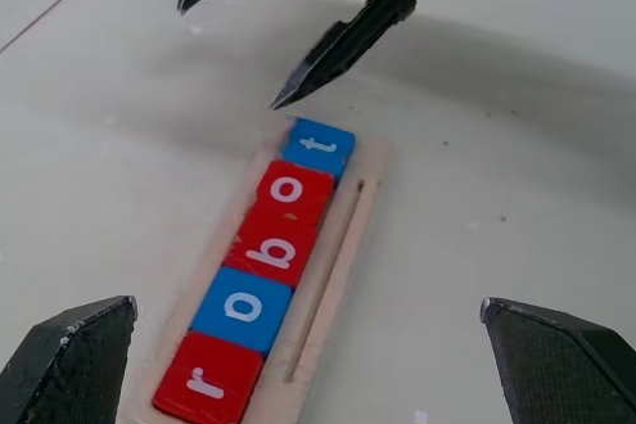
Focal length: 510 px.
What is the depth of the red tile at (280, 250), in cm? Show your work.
Physical span ≈ 3.1 cm
Edge pixels: (238, 233), (306, 261)
Apparent span = √((306 − 238)² + (261 − 233)²) = 74 px
Distance = focal length × physical span / apparent span = 510 × 3.1 / 74 = 21.4 cm
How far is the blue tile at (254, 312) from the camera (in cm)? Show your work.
Physical span ≈ 3.2 cm
Edge pixels: (205, 295), (282, 322)
Apparent span = √((282 − 205)² + (322 − 295)²) = 82 px
Distance = focal length × physical span / apparent span = 510 × 3.2 / 82 = 19.9 cm
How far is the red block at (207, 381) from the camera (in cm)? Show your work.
Physical span ≈ 3.1 cm
Edge pixels: (191, 423), (224, 342)
Apparent span = √((224 − 191)² + (423 − 342)²) = 87 px
Distance = focal length × physical span / apparent span = 510 × 3.1 / 87 = 18.2 cm
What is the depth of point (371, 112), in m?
0.268
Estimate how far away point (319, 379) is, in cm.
18.9
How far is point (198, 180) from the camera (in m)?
0.243
